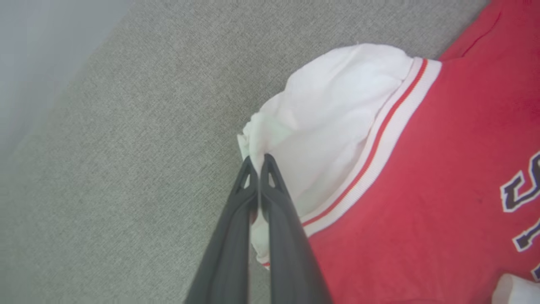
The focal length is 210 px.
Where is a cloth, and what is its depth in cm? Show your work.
Pixel: (308, 128)
Endpoints: (291, 75), (364, 145)
Size in the image = sqrt((364 - 291)**2 + (145 - 75)**2) = 101 px
Real size ~ 6.7 cm
Distance = focal length * real size / size in the image = 210 * 6.7 / 101 = 13.9 cm
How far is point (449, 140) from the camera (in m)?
0.136
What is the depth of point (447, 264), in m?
0.135
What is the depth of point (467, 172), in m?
0.135
